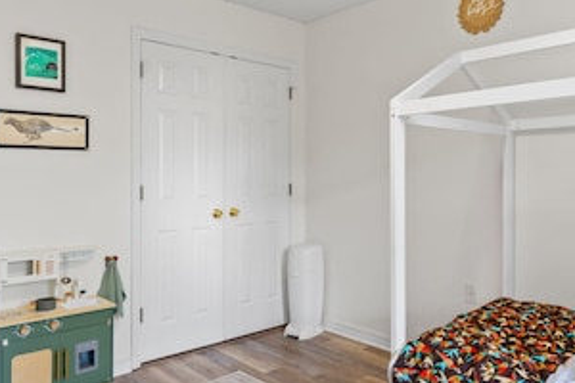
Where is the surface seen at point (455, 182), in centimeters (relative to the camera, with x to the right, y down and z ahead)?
(105, -6, 314)

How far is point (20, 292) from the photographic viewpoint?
113 inches

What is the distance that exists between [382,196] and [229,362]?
4.87 ft

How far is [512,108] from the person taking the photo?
9.29 feet

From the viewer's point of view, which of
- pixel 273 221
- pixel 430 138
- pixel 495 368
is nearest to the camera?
pixel 495 368

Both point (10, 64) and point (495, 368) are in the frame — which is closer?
point (495, 368)

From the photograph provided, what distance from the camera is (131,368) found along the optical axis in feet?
10.7

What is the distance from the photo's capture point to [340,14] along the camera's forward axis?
386 centimetres

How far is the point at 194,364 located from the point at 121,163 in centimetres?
133

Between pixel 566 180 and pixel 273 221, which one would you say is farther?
pixel 273 221

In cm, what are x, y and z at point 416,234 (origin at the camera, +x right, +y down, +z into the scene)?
(86, 28, 337)

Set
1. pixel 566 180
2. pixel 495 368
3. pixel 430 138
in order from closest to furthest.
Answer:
1. pixel 495 368
2. pixel 566 180
3. pixel 430 138

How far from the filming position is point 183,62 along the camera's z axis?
351 centimetres

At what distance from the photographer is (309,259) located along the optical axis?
151 inches

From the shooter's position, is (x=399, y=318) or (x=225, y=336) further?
(x=225, y=336)

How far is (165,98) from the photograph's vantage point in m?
3.44

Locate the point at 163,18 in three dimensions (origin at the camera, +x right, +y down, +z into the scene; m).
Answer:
(-0.78, -1.12, 3.40)

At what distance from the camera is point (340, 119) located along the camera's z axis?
3.87 metres

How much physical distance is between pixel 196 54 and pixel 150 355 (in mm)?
1988

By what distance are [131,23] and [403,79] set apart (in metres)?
1.77

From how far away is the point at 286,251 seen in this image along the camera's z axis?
4.07 meters

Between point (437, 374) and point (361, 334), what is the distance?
1.91 meters

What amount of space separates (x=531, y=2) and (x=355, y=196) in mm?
1709
